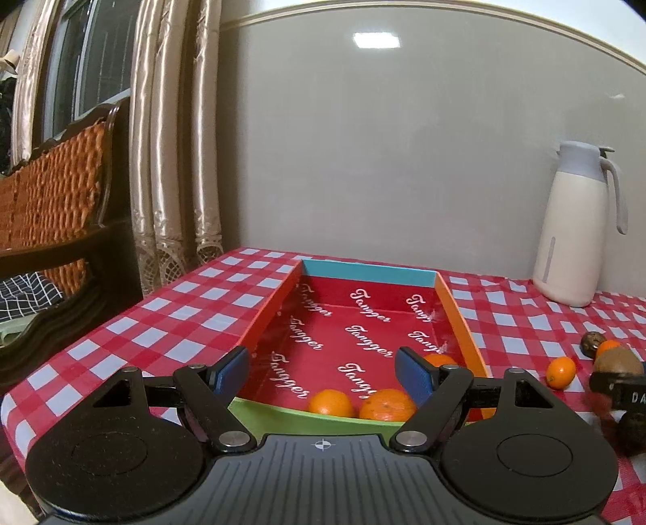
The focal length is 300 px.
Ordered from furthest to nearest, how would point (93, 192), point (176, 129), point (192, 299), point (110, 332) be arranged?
point (93, 192) > point (176, 129) > point (192, 299) > point (110, 332)

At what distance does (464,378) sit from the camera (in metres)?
0.090

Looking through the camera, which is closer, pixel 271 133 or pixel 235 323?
pixel 235 323

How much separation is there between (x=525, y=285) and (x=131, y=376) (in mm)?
547

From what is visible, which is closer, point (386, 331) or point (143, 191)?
point (386, 331)

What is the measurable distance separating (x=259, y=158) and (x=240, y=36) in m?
0.316

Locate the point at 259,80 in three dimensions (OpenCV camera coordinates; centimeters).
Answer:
(-13.8, -42.2, 53.5)

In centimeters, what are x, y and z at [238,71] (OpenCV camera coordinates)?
(-19.0, -46.1, 53.9)

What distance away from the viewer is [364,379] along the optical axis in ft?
0.811

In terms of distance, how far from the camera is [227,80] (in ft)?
1.812

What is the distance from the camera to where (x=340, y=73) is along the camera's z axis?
488 mm

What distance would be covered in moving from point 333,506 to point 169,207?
60.3 cm

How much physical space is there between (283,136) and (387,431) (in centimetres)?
57.6

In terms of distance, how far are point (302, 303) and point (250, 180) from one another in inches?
14.71

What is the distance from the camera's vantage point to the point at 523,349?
0.926 ft

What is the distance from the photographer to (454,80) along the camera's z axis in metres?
0.430

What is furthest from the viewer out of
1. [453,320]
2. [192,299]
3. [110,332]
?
[192,299]

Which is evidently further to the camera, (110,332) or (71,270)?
(71,270)

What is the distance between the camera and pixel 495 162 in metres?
0.460

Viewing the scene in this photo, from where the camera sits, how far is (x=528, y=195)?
17.94 inches

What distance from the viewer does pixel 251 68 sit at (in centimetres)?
52.9

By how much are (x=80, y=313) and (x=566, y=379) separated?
85.4cm

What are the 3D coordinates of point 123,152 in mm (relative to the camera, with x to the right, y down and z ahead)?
(-479, -303, 561)
